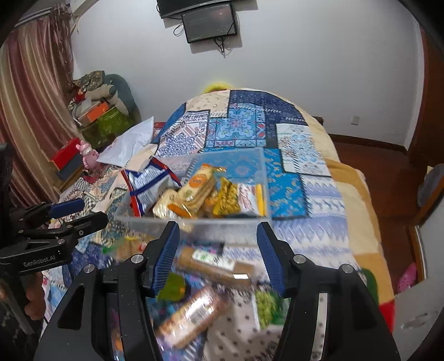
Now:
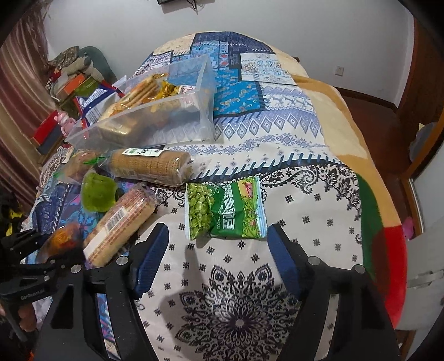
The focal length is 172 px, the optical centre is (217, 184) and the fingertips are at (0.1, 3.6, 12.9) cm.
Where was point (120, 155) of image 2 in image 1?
[191, 258]
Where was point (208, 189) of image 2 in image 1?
[271, 296]
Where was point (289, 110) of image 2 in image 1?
[327, 218]
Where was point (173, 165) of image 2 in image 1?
[245, 279]
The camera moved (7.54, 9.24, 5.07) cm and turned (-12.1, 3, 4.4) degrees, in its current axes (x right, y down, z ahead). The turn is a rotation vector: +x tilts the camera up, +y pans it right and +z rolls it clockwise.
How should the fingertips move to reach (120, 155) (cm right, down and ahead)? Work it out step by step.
Match in image 1: (191, 258)
Lens distortion: too large to triangulate
Estimated depth ≈ 18.6 cm
Right of the camera ≈ -11.9 cm
Down from the camera ≈ -3.6 cm
From the fingertips = (right, down, depth) - fingertips = (-11.9, -3.6, 18.6) - (0.1, 3.6, 12.9) = (-12.0, -7.2, 5.7) cm
Between the fingers? no
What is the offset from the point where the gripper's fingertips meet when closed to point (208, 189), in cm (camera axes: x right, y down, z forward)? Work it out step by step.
Match in image 1: (271, 296)
Lens distortion: too large to triangulate
Estimated depth ≈ 15.1 cm
Right of the camera = (x - centre x) · depth / focal length = (208 - 217) · 15.1 / 172 = -0.8 cm
Down from the camera = (y - centre y) · depth / focal length = (189 - 184) · 15.1 / 172 = 0.4 cm
From the fingertips = (right, down, depth) - fingertips = (-0.8, 0.4, 15.1) - (0.1, 3.6, 12.9) = (-0.9, -3.2, 2.2) cm
Between the fingers? no
